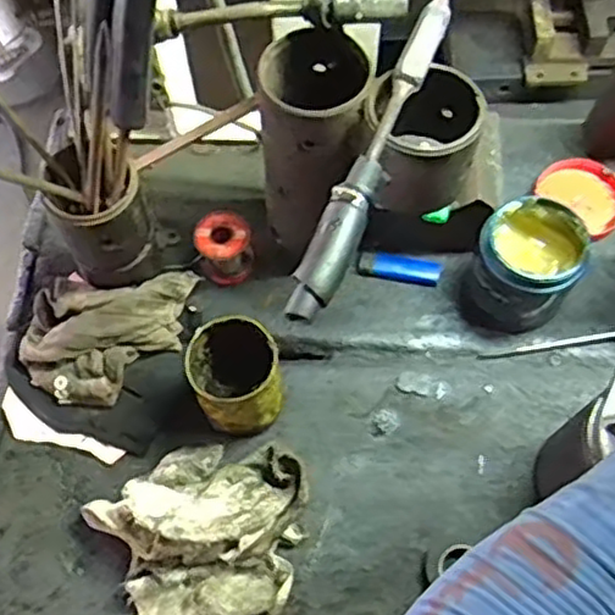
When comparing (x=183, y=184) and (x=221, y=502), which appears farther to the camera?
(x=183, y=184)

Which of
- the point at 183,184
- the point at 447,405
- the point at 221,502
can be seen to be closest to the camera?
the point at 221,502

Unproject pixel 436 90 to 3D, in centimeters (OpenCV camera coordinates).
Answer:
(10.3, -17.4, 61.2)

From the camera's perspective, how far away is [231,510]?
0.610 metres

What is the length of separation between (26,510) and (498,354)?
469mm

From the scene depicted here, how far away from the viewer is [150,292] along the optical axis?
70.3 centimetres

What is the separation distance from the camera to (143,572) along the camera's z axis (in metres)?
0.611

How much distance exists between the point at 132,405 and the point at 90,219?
8.04 inches

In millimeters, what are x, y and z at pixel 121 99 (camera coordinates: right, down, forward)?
(-135, -151, 539)

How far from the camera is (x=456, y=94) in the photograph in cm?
60.6

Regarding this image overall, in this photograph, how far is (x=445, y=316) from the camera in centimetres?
74.6

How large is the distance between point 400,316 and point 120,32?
0.381 meters

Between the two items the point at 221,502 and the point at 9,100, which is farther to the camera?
the point at 9,100

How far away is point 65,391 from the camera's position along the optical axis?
0.689 m

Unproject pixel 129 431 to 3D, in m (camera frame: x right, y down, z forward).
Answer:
(-0.171, 0.119, 0.705)

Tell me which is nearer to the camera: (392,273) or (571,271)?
(571,271)

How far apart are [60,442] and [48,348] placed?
9.0 cm

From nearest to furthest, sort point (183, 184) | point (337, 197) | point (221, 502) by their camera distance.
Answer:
point (337, 197)
point (221, 502)
point (183, 184)

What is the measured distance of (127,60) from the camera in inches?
20.27

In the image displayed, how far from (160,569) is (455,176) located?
15.78 inches

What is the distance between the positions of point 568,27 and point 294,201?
663mm

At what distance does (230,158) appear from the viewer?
83.4 centimetres

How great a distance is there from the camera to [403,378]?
28.21 inches
